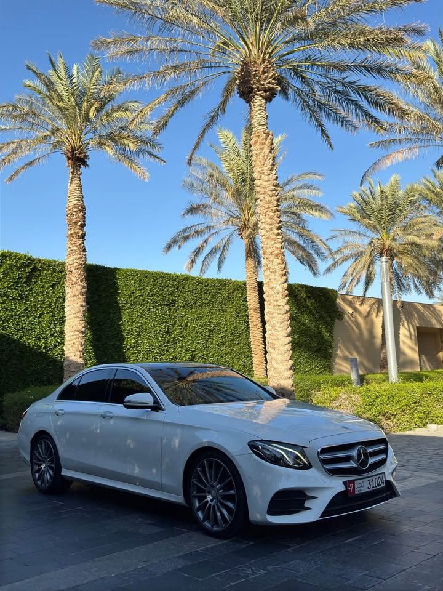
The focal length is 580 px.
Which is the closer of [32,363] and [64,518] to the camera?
[64,518]

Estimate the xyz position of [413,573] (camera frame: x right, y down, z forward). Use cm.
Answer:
(133, 192, 400)

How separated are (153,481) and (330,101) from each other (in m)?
13.4

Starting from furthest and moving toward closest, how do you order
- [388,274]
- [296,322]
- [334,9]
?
[296,322] > [388,274] > [334,9]

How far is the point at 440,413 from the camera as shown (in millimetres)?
13094

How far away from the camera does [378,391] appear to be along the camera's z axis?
12430 millimetres

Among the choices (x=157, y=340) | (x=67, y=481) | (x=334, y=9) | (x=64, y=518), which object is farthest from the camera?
(x=157, y=340)

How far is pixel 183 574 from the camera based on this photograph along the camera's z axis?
4.12m

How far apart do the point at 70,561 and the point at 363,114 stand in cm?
1413

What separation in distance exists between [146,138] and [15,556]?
49.1 feet

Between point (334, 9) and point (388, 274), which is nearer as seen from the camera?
point (334, 9)

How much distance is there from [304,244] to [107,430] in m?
19.1

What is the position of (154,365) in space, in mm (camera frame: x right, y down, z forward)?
(-752, 786, 6520)

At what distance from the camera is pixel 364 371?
106ft

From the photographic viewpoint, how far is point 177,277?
2055 centimetres

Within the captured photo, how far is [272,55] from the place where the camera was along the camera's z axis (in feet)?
46.1

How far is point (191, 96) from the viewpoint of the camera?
15727 mm

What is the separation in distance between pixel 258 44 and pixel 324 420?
11.0 m

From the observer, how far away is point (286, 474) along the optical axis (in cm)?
464

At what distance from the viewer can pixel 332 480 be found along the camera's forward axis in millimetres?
4727

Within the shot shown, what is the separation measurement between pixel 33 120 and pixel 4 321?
19.5ft

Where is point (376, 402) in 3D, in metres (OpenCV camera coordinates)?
(3.31, 2.27, 12.32)

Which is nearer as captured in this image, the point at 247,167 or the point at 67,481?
the point at 67,481
